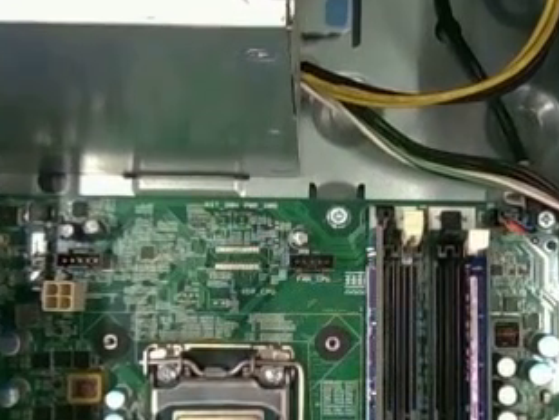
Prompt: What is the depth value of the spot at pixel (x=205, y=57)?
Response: ~0.125 metres.

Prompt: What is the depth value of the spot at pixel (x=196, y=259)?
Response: ~0.247 metres.

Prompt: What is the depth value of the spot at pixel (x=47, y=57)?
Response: ~0.127 metres.

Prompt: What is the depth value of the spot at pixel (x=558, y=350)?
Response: ~0.232 metres.

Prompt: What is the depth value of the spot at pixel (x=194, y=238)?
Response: ~0.248 metres.

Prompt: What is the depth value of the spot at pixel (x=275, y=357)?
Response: ~0.240 metres.

